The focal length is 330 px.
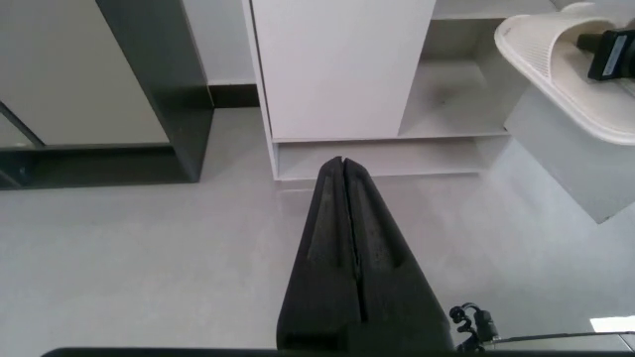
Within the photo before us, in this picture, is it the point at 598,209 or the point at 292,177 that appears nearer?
the point at 598,209

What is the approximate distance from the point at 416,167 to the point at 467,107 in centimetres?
16.9

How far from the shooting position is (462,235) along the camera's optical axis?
2.244 ft

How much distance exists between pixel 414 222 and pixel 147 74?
1.923 ft

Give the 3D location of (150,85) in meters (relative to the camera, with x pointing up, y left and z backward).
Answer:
(0.166, 0.285, -0.545)

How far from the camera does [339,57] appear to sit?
0.502 m

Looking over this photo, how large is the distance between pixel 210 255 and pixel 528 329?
24.21 inches

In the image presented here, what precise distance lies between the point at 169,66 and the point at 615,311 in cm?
96.4

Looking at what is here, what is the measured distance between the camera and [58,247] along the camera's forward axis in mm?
665

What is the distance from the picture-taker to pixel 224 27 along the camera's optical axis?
0.740 metres

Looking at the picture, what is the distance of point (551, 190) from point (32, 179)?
1196 millimetres

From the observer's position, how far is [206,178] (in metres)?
0.765

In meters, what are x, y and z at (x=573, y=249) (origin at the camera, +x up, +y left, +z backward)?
(-0.138, -0.533, -0.667)

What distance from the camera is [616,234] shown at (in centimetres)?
68.7

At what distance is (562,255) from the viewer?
660 mm

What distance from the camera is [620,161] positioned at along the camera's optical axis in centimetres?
47.3

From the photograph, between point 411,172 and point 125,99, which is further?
point 411,172

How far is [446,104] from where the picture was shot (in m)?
0.703

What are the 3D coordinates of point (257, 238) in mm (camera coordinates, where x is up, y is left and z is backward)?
(-116, 127, -677)

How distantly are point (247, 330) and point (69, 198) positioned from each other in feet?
1.718
